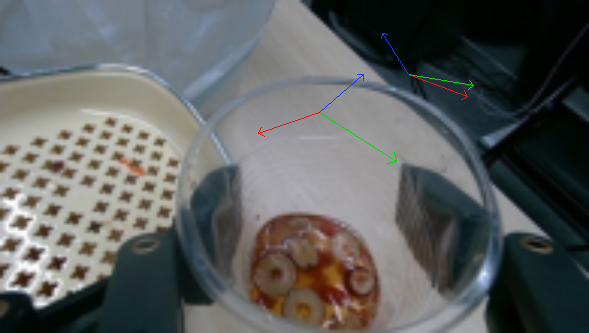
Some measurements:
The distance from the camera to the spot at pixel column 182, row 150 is 18.9 cm.
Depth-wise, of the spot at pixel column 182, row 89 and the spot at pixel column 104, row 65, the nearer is the spot at pixel column 104, row 65.
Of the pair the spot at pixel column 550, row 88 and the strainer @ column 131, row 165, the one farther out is the spot at pixel column 550, row 88.
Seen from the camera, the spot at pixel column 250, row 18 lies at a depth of 24.3 cm.
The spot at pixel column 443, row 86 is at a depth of 177.3 cm.
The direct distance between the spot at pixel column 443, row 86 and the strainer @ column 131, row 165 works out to 193.6 cm.
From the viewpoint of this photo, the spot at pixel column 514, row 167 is 92.9 cm away.
